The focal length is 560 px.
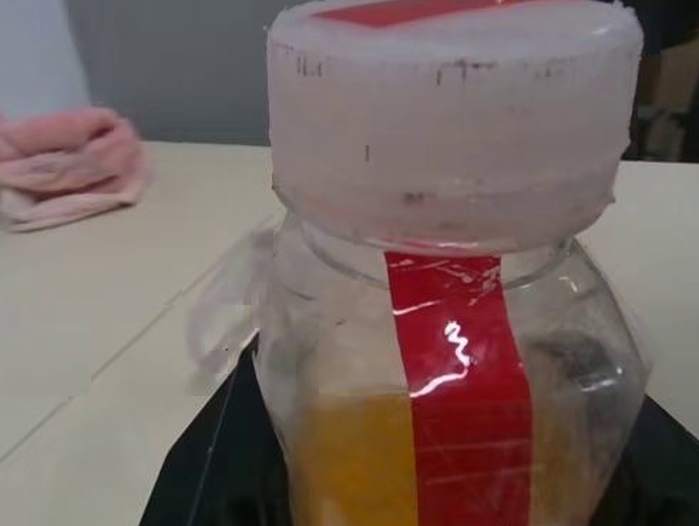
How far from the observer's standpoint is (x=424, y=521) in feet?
0.193

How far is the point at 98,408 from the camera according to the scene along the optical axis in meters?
0.283

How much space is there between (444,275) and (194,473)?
3.5 centimetres

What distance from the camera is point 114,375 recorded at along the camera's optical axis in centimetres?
30.6

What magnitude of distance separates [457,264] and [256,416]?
0.100 ft

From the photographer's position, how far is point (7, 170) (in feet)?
1.566

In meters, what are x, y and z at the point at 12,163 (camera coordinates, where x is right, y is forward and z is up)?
(-0.282, 0.479, 0.083)

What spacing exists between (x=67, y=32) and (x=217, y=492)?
866 millimetres

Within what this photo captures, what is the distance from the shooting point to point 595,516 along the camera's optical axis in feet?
0.210

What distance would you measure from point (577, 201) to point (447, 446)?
0.094 feet

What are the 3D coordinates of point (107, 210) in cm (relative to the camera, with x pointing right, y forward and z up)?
(-22.3, 52.7, 4.8)

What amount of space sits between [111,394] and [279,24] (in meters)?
0.275

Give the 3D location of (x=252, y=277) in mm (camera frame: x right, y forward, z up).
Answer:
(-66, 391, -10)

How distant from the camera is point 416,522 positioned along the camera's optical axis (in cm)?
5.9

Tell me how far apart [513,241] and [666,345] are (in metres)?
0.286

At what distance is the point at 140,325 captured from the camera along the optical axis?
1.143 feet

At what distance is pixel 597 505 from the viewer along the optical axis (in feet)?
0.207

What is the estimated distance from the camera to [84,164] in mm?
494
